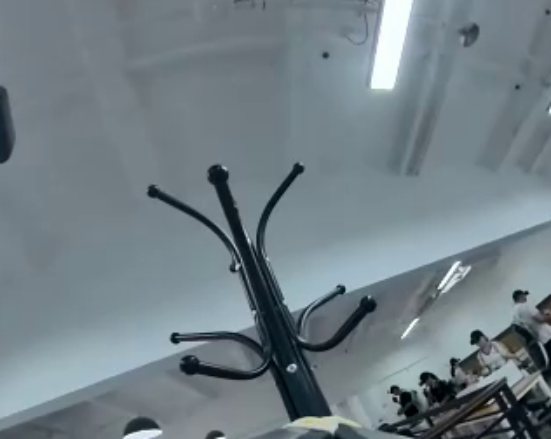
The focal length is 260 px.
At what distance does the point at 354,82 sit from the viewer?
248.9cm

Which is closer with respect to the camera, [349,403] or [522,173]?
[522,173]

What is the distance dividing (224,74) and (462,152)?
3.036 metres

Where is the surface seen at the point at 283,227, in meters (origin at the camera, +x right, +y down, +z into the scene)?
(0.072, 0.071, 2.572)

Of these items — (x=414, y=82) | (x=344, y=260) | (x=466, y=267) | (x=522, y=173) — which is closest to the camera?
(x=344, y=260)

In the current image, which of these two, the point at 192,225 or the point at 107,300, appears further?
the point at 192,225

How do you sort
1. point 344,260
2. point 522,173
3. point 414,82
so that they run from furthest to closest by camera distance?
point 522,173 → point 414,82 → point 344,260

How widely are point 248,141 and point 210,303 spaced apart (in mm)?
1601

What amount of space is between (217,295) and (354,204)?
5.435 ft

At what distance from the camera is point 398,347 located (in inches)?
203.80

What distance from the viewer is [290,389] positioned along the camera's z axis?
27.8cm

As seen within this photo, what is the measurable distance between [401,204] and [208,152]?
204.7 cm

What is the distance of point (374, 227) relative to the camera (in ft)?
8.143

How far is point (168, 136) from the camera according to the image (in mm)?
2541

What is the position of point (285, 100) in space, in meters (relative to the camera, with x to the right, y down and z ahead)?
(0.060, -1.116, 2.532)

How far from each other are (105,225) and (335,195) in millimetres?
2505

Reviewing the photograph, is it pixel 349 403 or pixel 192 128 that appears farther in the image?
pixel 349 403

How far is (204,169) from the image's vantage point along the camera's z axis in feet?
9.184

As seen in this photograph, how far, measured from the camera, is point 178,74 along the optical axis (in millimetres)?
2250

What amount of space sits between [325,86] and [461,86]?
1555mm

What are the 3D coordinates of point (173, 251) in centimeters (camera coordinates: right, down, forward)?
(-94.4, 26.3, 245.9)

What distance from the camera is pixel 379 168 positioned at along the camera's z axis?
3181 millimetres

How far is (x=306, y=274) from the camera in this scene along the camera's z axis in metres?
2.090
